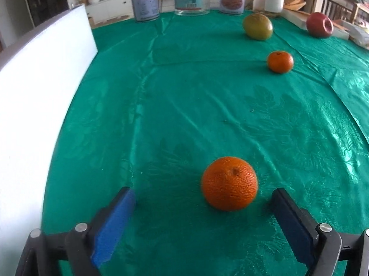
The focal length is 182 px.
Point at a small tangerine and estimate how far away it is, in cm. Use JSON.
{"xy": [280, 61], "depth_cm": 19.3}
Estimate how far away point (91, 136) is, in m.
0.15
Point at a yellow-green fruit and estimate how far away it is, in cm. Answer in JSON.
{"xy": [258, 26], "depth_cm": 24.5}
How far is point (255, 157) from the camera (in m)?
0.14
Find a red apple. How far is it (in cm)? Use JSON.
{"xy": [319, 24], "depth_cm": 28.6}
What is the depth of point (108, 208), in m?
0.09
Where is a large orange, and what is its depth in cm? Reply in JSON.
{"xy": [229, 183], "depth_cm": 9.7}
